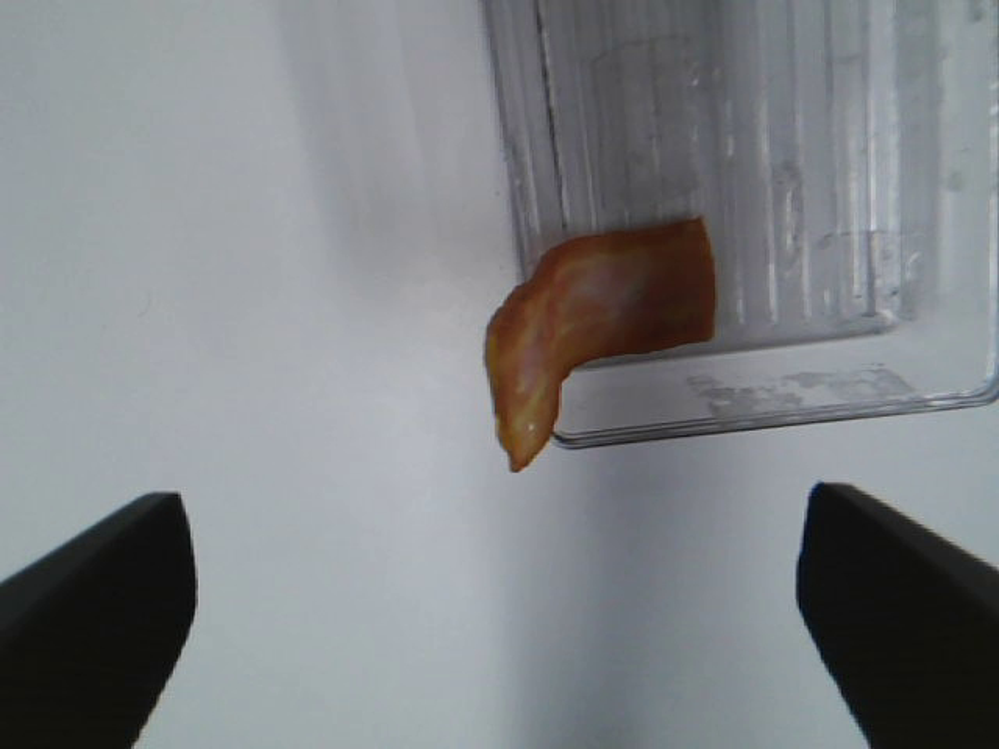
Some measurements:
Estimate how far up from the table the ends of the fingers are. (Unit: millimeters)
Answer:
151 mm
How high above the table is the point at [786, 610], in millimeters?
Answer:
0 mm
